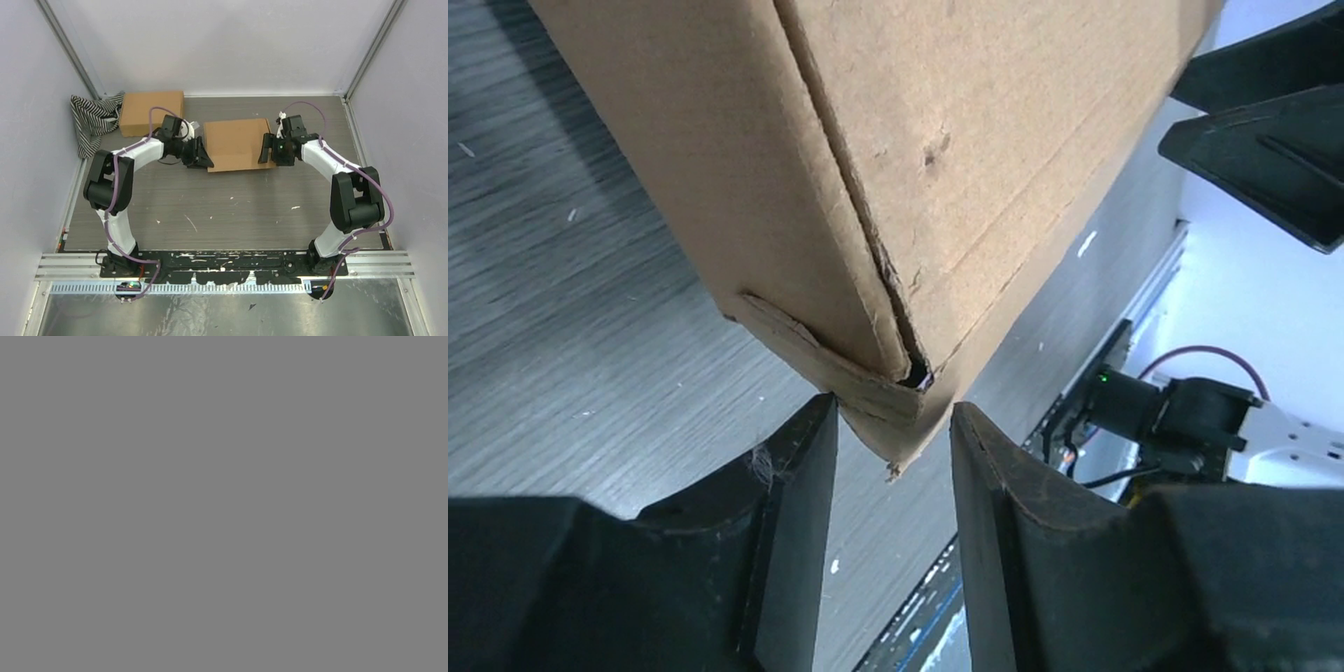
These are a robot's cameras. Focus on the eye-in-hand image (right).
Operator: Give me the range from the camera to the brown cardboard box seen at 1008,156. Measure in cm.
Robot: Roughly 12.7 centimetres
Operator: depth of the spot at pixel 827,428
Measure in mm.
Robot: Roughly 128 millimetres
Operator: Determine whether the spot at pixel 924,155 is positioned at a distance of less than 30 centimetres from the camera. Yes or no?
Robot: Yes
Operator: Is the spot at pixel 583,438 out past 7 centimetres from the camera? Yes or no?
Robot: Yes
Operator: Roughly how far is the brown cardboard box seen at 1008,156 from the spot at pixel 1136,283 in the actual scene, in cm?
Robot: Roughly 54.9 centimetres
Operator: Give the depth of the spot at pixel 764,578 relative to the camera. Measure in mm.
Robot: Roughly 72 millimetres
